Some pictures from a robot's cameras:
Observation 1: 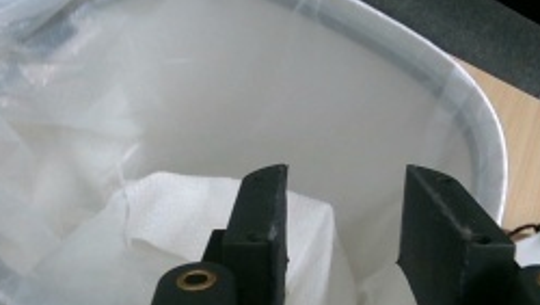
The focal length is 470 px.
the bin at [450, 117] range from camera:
0.215 meters
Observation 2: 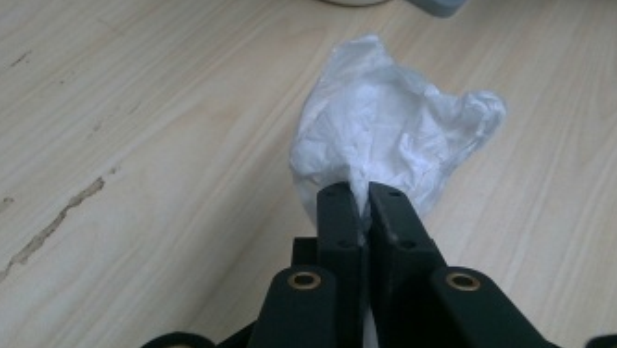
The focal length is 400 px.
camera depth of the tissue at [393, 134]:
0.136 meters
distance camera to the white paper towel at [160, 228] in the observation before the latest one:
0.260 meters
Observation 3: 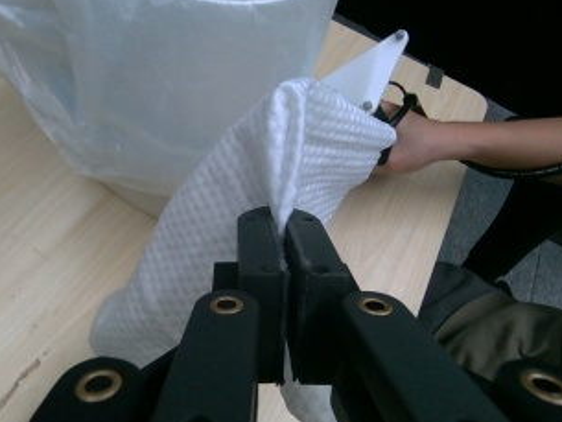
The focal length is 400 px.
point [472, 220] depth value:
1.423 meters
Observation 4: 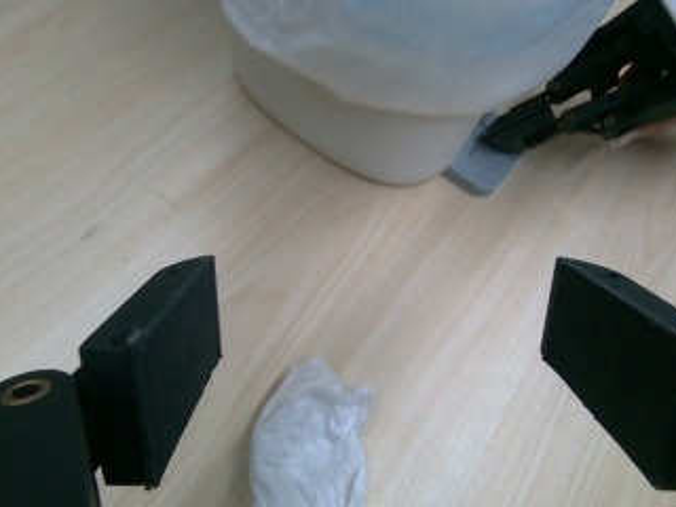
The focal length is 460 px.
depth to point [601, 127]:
0.273 meters
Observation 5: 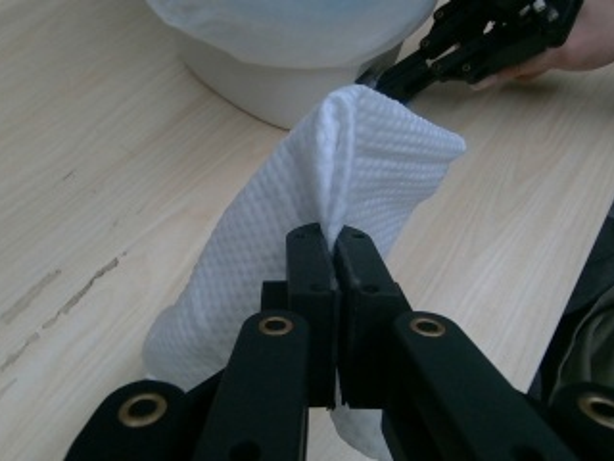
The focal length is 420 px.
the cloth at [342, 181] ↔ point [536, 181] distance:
0.287 meters
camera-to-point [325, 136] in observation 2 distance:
0.131 meters
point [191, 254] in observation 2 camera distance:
0.177 meters
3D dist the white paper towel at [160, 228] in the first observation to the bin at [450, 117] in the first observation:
0.162 meters
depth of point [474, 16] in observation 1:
1.518 meters
